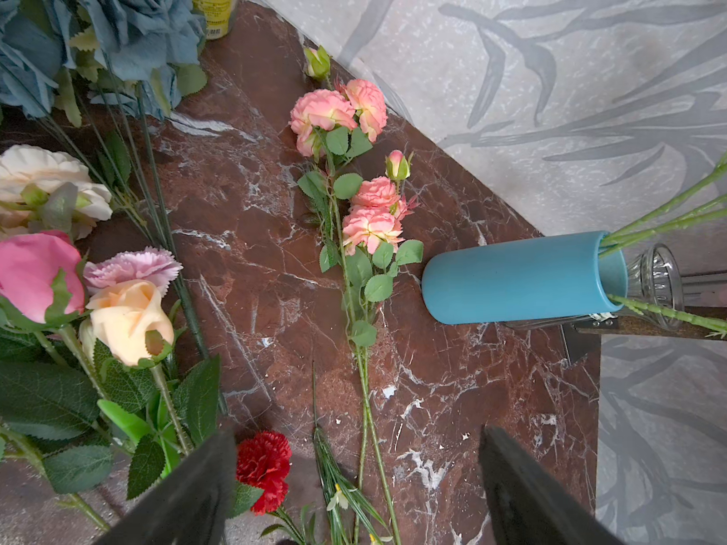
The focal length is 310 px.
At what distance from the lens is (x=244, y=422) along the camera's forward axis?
0.306 meters

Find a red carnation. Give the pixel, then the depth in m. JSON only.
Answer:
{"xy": [265, 464], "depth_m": 0.268}

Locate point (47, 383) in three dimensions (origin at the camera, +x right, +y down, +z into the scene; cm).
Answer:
(-21.9, 7.2, 20.7)

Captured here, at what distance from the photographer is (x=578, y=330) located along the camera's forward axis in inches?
25.75

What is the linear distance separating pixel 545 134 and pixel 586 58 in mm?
112

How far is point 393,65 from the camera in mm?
433

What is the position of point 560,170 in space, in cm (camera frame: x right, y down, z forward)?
(33.4, -16.2, 52.4)

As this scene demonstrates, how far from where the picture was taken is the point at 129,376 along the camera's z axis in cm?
22.3

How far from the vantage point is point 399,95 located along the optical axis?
1.548 ft

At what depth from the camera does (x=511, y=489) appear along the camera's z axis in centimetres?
7.7

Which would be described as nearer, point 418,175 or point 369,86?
point 369,86

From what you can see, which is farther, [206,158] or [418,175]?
[418,175]

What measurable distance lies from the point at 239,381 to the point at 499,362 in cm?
41.9

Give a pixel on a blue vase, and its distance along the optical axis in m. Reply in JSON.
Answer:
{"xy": [517, 278], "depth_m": 0.329}

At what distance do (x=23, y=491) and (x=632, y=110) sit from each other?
0.724 meters

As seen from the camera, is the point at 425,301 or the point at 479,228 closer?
the point at 425,301

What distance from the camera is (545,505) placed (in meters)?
0.064

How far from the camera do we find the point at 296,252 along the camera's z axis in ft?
1.175

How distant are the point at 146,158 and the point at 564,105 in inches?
20.34
